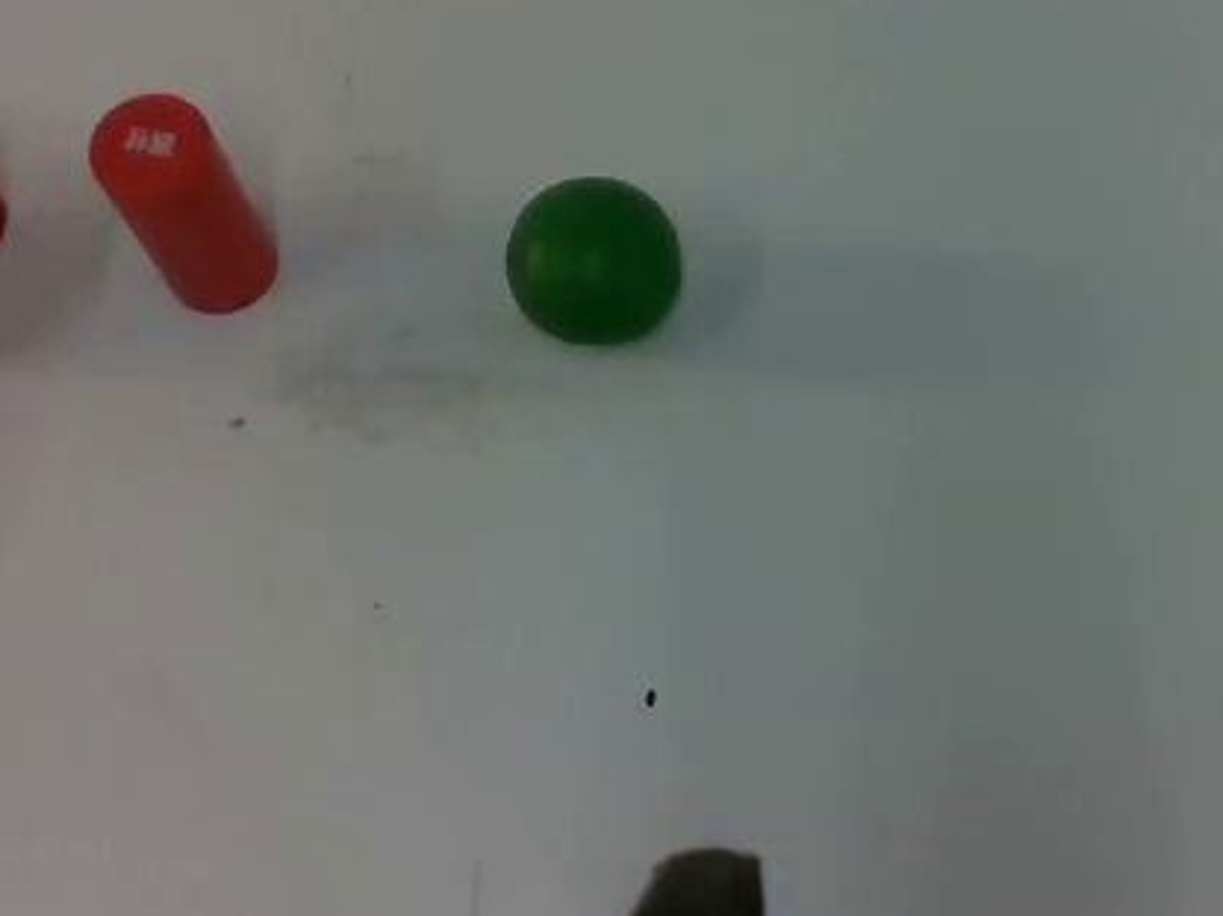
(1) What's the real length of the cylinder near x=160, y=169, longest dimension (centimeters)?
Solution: About 6.3 cm
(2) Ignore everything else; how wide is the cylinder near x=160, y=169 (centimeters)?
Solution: About 2.7 cm
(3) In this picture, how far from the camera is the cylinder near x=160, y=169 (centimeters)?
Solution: About 42.7 cm
